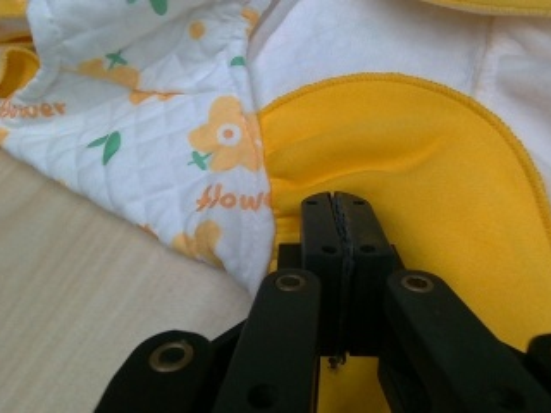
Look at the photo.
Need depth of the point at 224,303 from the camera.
11.3 centimeters

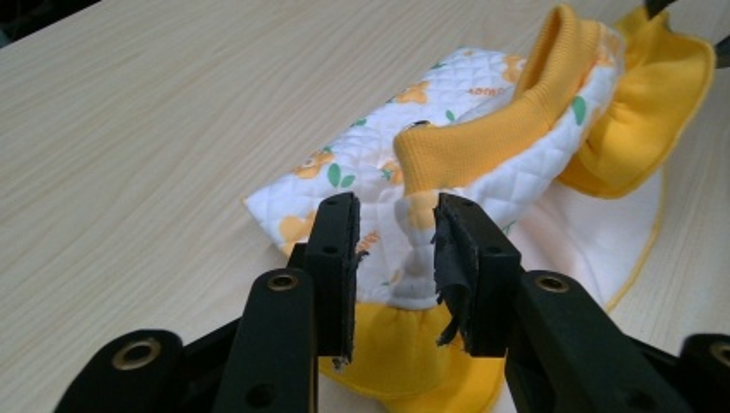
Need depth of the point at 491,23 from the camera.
32.4 centimeters

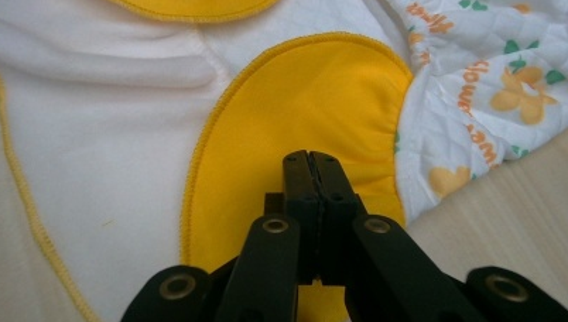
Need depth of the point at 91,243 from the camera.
10.0 centimeters

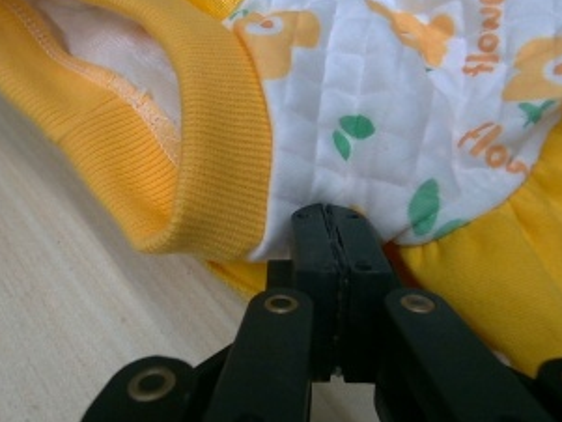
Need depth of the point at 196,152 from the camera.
9.5 centimeters

